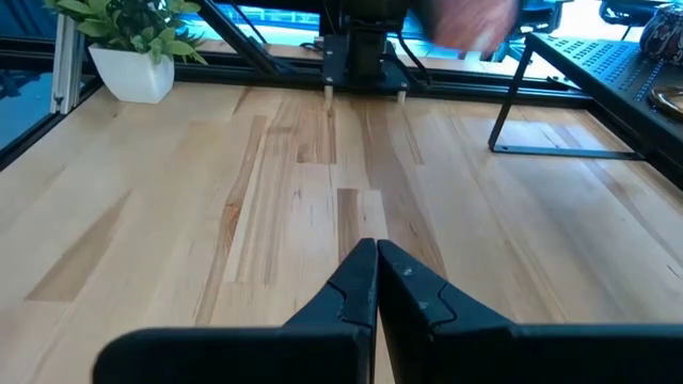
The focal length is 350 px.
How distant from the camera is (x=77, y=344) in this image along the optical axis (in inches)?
8.31

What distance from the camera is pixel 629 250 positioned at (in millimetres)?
321

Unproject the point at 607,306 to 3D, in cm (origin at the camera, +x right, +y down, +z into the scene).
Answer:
(20.4, 8.9, 27.2)

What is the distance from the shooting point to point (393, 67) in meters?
0.54

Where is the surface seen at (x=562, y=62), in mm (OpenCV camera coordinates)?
(189, -117, 304)

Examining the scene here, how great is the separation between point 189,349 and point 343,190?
12.31 inches

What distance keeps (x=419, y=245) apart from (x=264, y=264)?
13.2cm

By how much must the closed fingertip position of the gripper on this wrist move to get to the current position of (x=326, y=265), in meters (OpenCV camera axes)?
(-0.029, 0.038, 0.167)

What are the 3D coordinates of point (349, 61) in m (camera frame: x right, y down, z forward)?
(0.000, -0.194, 0.506)

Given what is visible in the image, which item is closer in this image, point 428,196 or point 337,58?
point 428,196

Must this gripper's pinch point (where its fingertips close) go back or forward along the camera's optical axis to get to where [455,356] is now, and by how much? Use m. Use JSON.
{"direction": "back", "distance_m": 0.060}

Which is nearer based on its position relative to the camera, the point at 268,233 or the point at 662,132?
the point at 662,132

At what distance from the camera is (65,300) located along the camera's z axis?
0.760 ft

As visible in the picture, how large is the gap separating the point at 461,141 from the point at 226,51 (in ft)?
1.27

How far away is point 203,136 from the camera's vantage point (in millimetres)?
396

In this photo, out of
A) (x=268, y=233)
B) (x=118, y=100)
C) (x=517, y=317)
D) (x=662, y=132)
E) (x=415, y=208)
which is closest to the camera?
(x=662, y=132)

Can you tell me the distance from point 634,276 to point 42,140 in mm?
590

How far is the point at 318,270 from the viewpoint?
0.889ft

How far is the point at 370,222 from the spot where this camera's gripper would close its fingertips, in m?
0.21

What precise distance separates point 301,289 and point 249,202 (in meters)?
0.11

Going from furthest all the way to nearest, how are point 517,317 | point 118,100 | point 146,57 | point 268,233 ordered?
point 118,100
point 146,57
point 268,233
point 517,317

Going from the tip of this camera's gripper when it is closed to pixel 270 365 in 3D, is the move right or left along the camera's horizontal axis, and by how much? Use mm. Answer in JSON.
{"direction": "left", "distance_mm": 19}

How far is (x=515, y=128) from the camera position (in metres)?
0.48

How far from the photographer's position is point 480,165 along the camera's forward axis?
40.2 centimetres

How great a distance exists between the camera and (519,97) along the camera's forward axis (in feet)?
1.77

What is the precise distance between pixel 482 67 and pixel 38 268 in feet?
2.13

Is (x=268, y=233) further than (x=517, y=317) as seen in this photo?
Yes
